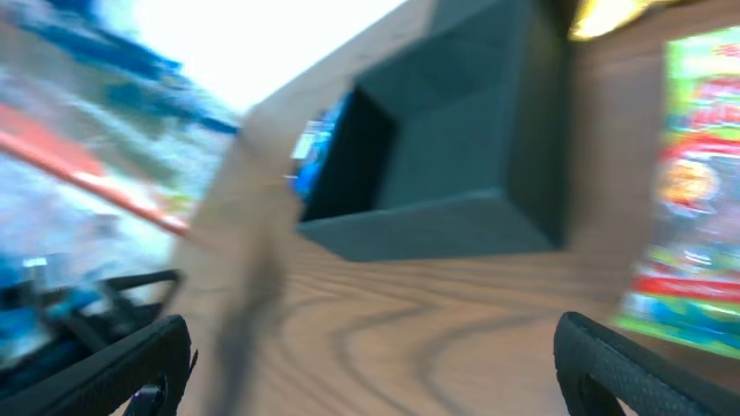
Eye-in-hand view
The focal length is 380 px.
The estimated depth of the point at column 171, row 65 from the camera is 969 mm.
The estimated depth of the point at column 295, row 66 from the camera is 900 mm.
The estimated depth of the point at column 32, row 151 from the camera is 778 mm.
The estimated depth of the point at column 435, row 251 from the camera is 286 mm.
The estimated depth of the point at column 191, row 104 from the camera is 995 mm.
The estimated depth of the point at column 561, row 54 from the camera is 288 mm.
